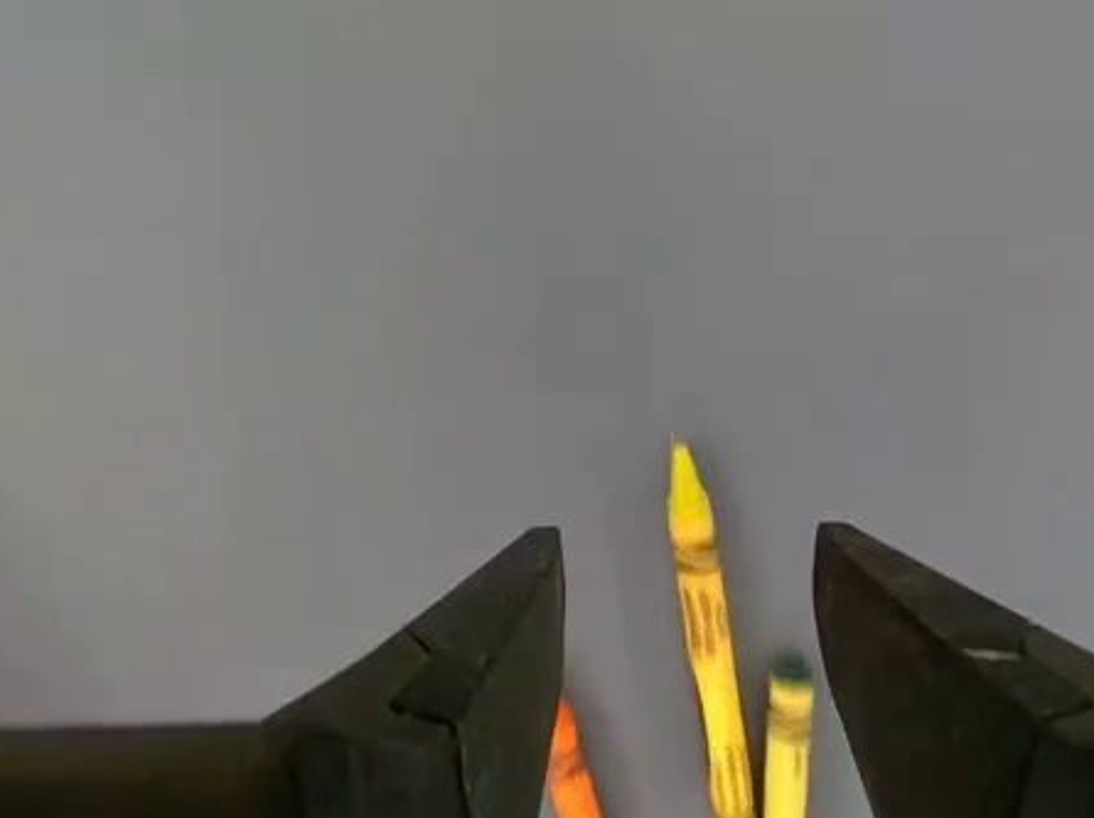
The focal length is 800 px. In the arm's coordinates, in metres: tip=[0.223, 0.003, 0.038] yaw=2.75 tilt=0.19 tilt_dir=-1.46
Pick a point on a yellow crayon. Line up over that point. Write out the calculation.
Yellow crayon: at (694, 625)
Going straight down, the gripper lands at: (689, 501)
Gap right in the image ≈ 0.002 m
Gap up in the image ≈ -0.025 m
Image right, in the arm's axes = (cos(yaw), sin(yaw)) = (cos(2.75), sin(2.75)) = (-0.924, 0.382)
Image up, in the arm's axes = (-sin(yaw), cos(yaw)) = (-0.382, -0.924)
Move = gap right · image right + gap up · image up = 0.002 · (-0.924, 0.382) + (-0.025) · (-0.382, -0.924) = (0.008, 0.024) m
New position = tip + move = (0.223, 0.003) + (0.008, 0.024) = (0.231, 0.027) m
Length of the move = √(0.008² + 0.024²) = 0.025 m
Lined up to begin with (within 0.02 m)? 0.025 ≥ 0.02, so no
